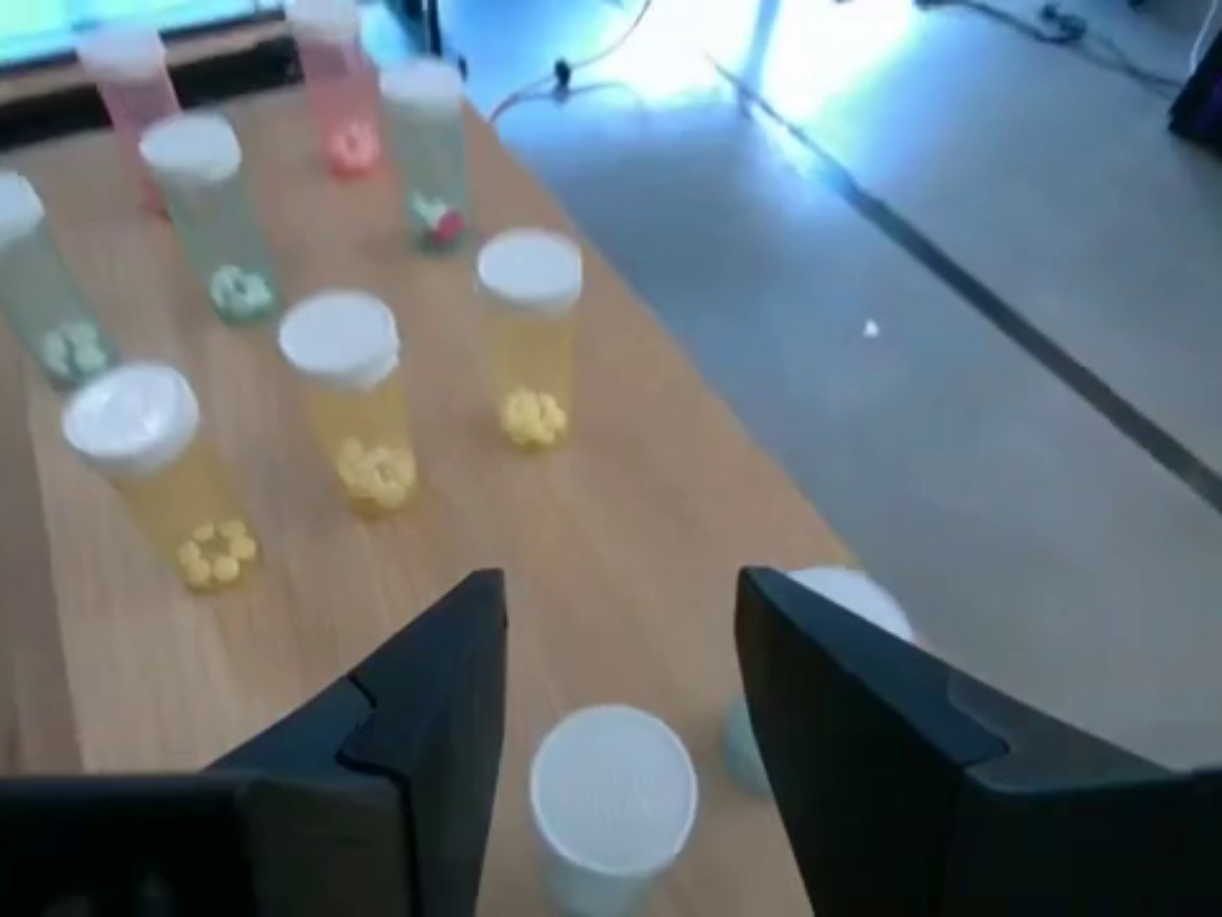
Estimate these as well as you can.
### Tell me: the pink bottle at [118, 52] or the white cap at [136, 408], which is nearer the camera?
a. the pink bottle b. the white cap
b. the white cap

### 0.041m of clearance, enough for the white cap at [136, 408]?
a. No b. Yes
b. Yes

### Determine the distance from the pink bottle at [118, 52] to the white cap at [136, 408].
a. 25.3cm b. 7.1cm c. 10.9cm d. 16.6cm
d. 16.6cm

